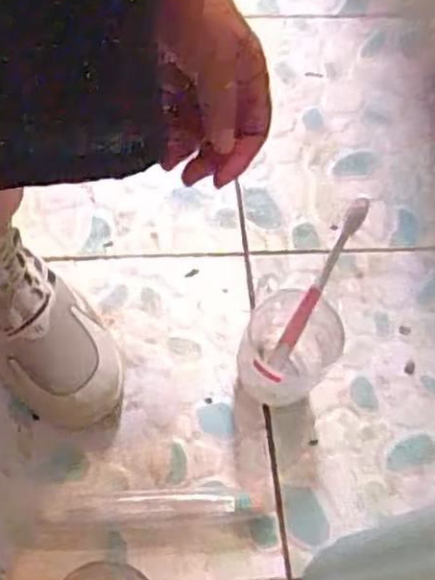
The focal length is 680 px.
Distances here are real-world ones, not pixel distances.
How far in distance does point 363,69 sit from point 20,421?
50.5cm

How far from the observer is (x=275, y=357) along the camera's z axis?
572 mm

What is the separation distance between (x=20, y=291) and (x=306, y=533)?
301 mm

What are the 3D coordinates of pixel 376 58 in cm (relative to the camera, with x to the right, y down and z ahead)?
(16.1, -23.6, 77.1)

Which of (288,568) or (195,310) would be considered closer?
(288,568)

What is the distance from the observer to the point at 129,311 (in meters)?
0.623

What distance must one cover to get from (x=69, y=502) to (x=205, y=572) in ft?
0.405

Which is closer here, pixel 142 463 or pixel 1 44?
pixel 1 44

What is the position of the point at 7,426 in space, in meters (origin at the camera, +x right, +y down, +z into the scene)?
(-0.178, 0.116, 0.550)

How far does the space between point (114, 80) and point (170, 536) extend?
345mm

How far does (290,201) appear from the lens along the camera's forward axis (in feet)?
2.299

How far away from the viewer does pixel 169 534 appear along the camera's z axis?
20.93 inches

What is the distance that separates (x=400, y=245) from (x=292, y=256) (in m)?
0.109

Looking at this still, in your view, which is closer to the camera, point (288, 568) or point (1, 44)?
point (1, 44)

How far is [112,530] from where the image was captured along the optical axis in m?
0.524

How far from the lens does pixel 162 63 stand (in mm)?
410

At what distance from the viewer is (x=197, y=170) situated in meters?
0.442

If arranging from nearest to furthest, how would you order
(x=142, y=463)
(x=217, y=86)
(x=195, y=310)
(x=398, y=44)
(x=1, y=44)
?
(x=1, y=44) → (x=217, y=86) → (x=142, y=463) → (x=195, y=310) → (x=398, y=44)

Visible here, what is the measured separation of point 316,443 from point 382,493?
0.066 meters

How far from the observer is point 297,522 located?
547mm

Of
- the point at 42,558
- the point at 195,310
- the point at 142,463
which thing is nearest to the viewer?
the point at 42,558

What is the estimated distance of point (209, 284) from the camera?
2.118 feet

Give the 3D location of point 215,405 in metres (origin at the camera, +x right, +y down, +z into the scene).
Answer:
(-0.002, 0.102, 0.588)
